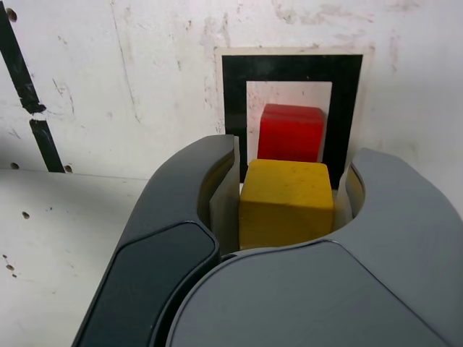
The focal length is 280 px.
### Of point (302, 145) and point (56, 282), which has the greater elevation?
Point (302, 145).

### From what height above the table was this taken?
Roughly 8.5 inches.

